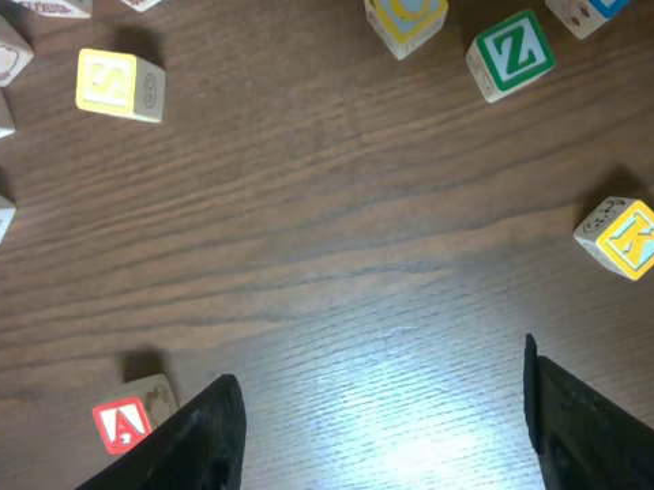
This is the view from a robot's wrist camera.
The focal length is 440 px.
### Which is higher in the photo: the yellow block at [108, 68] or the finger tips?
the yellow block at [108, 68]

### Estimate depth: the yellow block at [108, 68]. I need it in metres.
about 0.218 m

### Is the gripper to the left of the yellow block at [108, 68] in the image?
nope

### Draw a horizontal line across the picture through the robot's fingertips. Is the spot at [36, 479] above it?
nope

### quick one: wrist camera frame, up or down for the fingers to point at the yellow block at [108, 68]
up

